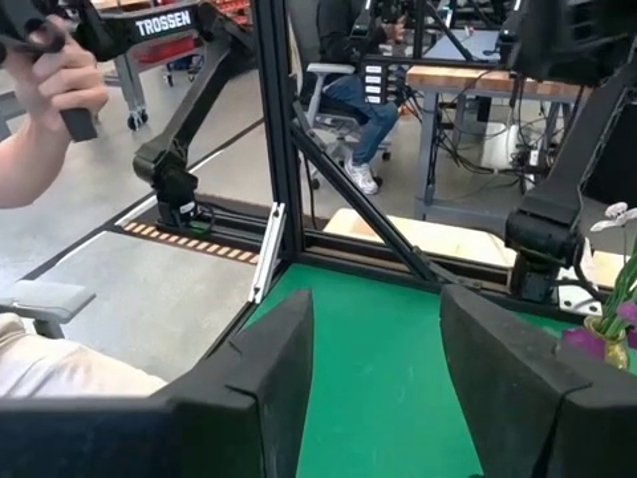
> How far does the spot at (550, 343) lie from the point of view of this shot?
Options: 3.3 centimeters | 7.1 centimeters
7.1 centimeters
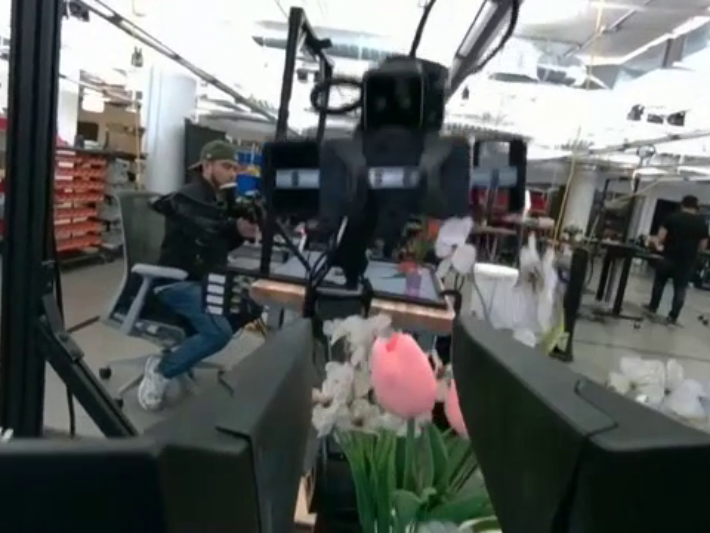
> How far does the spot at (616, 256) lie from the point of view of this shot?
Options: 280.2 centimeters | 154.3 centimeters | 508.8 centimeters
508.8 centimeters
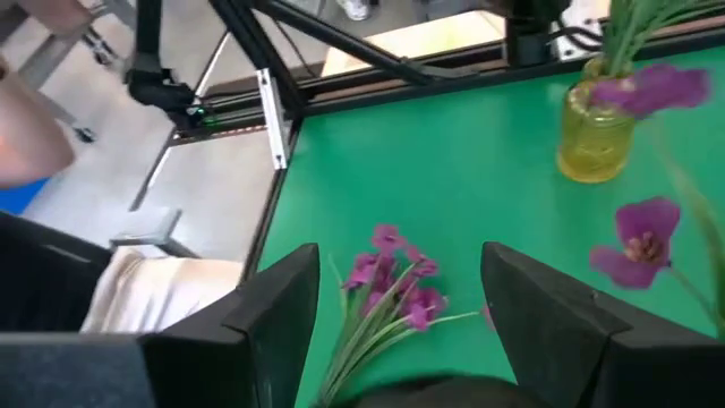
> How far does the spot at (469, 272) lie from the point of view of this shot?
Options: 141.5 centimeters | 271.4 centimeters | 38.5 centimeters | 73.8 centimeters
38.5 centimeters
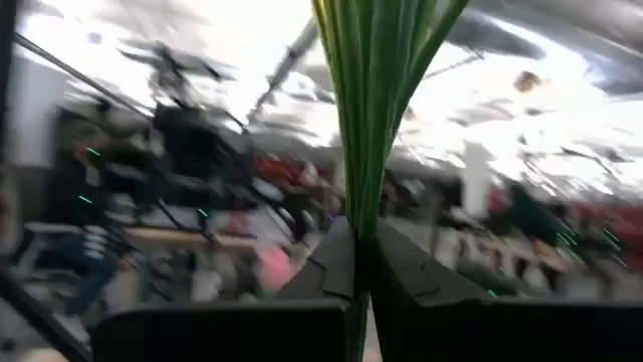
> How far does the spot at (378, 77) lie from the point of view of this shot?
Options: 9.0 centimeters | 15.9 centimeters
9.0 centimeters
